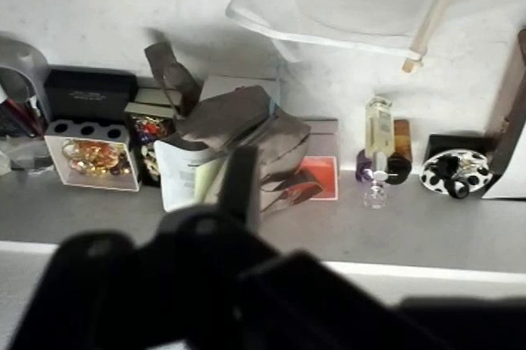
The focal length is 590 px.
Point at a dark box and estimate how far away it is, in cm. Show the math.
Position in the image: (92, 93)
Endpoints: (46, 92), (133, 99)
Span in the image = sqrt((133 - 46)^2 + (99 - 92)^2) = 87 px
Real span ≈ 11.2 cm
Distance from the camera = focal length * real span / span in the image = 590 * 11.2 / 87 = 76.0 cm
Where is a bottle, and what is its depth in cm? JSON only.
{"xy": [378, 107], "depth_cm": 75.8}
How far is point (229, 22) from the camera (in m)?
0.700
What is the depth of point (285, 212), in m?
0.829
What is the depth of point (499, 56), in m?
0.702
